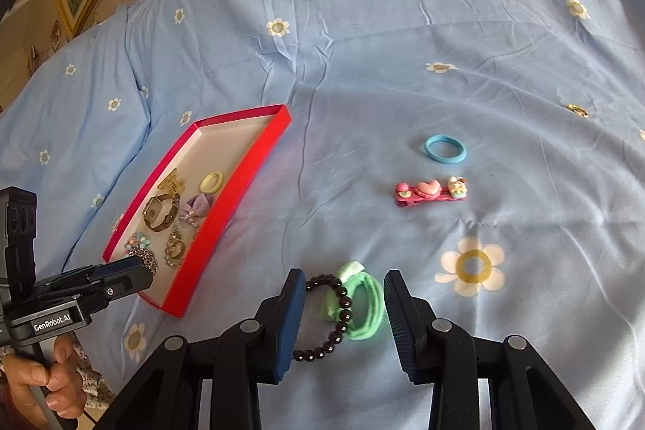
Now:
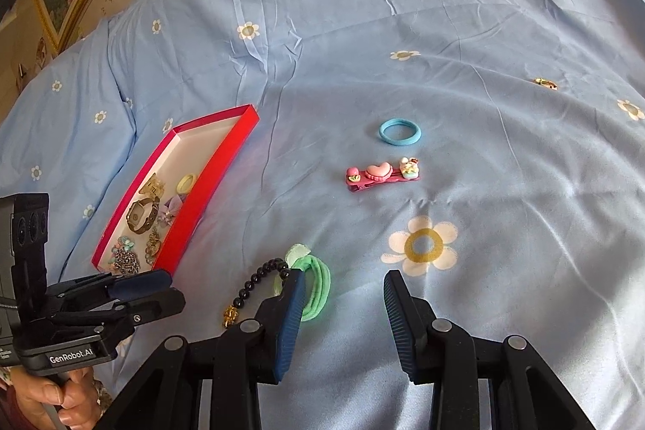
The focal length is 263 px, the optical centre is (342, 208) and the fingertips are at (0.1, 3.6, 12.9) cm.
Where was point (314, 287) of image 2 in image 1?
[370, 305]
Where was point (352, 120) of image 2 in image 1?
[393, 131]
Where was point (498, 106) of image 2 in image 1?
[538, 132]
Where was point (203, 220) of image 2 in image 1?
[232, 224]
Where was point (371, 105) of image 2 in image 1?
[413, 117]
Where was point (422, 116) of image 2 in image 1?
[466, 135]
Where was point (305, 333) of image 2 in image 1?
[359, 352]
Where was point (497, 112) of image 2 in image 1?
[538, 138]
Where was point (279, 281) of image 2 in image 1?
[333, 299]
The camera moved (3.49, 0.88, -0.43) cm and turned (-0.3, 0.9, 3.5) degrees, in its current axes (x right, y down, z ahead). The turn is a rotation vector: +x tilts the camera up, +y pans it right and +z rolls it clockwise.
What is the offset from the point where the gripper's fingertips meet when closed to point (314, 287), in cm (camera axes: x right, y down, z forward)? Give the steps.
In image 1: (370, 305)
Lens distortion: small
Without the rotation = (370, 305) rotated by (0.3, -0.9, -3.5) degrees = (372, 302)
Parallax in x = 372 - 314 = 58 px
Pixels from centre = 372 - 342 = 30 px
Depth = (focal length × move right - pixels from centre × move ahead) / parallax = (263 × 3.49 - 30 × (-0.43)) / 58 = (917.87 - (-12.9)) / 58 = 930.77 / 58 = 16.0 cm
Right of the camera ≈ -1.8 cm
Down from the camera ≈ 5.0 cm
Offset = (right, down, depth) - fingertips = (-1.8, 5.0, 16.0) - (0.1, 3.6, 12.9) = (-1.9, 1.4, 3.1) cm
Would the fingertips close on that exact spot? no
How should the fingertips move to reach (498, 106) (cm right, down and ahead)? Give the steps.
In image 1: (538, 132)
Lens distortion: too large to triangulate
Estimated depth ≈ 20.0 cm
Right of the camera ≈ 14.5 cm
Down from the camera ≈ -9.5 cm
Offset = (right, down, depth) - fingertips = (14.5, -9.5, 20.0) - (0.1, 3.6, 12.9) = (14.4, -13.1, 7.1) cm
Would the fingertips close on that exact spot? no
